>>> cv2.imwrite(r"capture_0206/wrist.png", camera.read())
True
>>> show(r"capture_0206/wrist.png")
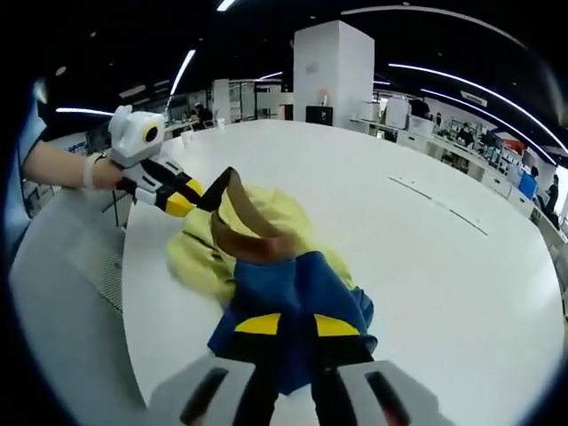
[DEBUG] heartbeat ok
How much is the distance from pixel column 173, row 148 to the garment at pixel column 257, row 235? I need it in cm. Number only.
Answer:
97.9
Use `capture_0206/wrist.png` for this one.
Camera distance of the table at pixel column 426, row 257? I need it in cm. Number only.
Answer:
20.2
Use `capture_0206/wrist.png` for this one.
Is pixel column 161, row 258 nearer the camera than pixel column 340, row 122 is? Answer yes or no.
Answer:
yes
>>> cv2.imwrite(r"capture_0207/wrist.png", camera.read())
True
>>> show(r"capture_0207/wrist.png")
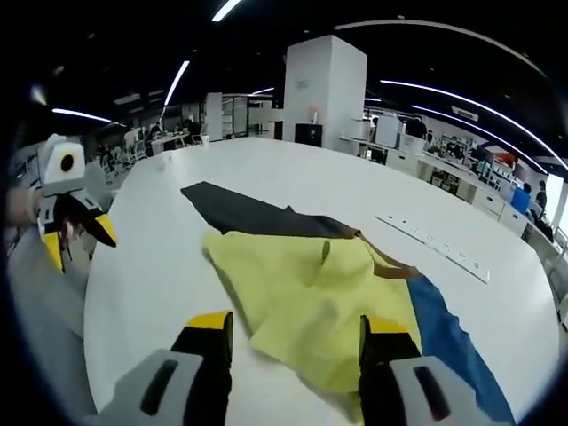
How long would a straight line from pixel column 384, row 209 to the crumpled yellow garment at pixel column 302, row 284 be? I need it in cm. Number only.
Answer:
31.1
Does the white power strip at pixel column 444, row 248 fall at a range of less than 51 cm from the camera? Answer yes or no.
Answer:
yes
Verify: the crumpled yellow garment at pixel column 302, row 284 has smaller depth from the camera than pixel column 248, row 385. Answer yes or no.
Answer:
no
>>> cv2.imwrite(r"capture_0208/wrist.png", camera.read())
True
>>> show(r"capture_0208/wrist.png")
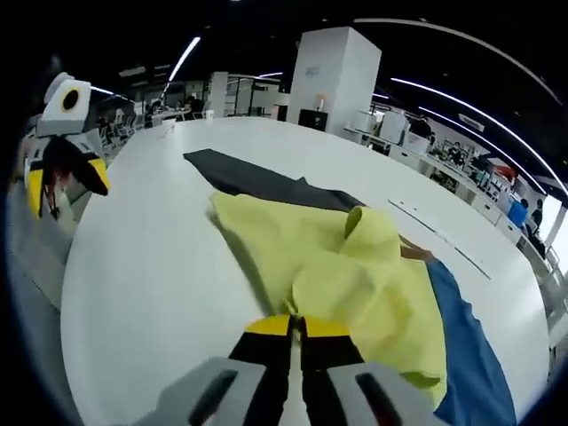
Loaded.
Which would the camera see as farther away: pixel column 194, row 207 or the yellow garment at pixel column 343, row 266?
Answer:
pixel column 194, row 207
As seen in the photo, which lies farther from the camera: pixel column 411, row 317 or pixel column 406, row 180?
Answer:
pixel column 406, row 180
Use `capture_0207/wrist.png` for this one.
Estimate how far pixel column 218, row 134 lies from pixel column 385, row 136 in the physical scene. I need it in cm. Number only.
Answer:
543.1
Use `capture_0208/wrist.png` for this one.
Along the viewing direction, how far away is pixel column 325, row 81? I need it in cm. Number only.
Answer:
211.6
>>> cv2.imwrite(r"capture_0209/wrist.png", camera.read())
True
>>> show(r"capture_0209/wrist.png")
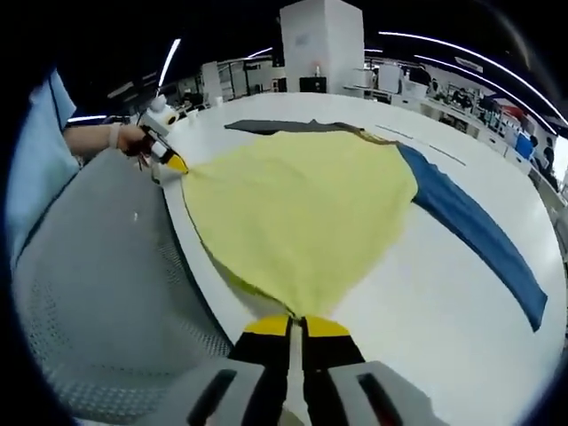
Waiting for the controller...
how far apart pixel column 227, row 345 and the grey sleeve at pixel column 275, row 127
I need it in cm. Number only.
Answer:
50.3
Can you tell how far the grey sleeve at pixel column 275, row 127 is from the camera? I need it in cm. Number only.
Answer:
46.1
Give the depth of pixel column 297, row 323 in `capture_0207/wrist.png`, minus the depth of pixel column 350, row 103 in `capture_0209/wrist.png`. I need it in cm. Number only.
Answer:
-60.4
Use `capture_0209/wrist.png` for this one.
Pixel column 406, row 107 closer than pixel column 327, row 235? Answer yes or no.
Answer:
no
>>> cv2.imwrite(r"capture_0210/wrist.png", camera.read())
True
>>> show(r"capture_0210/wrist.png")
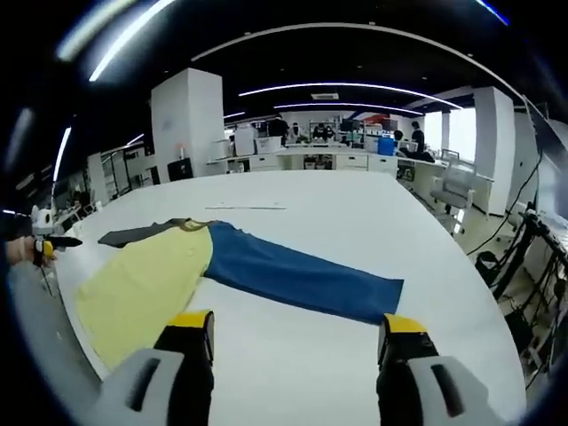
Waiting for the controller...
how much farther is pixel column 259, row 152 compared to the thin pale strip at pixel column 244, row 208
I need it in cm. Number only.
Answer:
178.1
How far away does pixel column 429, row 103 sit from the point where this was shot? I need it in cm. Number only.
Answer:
394.4
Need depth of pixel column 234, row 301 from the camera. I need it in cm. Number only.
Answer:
24.4
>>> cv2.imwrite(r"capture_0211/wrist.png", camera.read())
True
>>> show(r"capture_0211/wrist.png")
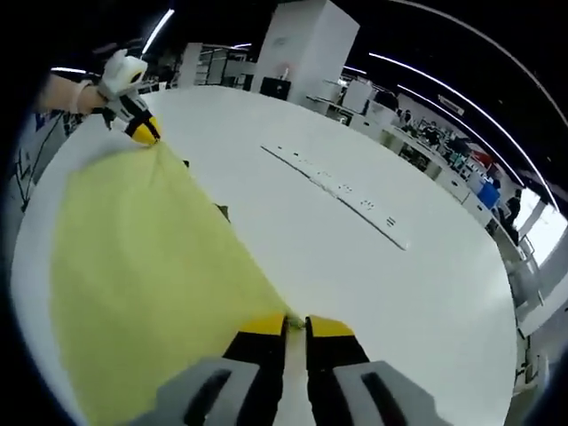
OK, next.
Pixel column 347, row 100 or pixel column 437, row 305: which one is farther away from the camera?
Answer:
pixel column 347, row 100
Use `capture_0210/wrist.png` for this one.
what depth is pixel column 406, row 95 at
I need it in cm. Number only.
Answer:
398.8
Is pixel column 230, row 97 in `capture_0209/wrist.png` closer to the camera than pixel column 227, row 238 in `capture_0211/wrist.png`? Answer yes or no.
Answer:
no
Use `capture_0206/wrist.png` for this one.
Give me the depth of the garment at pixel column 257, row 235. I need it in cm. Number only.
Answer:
14.7
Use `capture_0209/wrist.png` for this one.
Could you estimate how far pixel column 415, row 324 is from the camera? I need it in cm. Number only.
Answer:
11.3
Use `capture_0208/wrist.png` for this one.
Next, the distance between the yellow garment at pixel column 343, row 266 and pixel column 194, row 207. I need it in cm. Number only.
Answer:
20.3
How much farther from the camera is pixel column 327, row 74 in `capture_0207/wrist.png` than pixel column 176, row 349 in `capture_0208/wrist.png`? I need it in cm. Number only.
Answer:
191.9
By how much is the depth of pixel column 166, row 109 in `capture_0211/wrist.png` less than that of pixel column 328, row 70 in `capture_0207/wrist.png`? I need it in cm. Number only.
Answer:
153.0
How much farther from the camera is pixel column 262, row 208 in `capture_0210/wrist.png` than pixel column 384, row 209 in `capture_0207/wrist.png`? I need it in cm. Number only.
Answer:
15.7
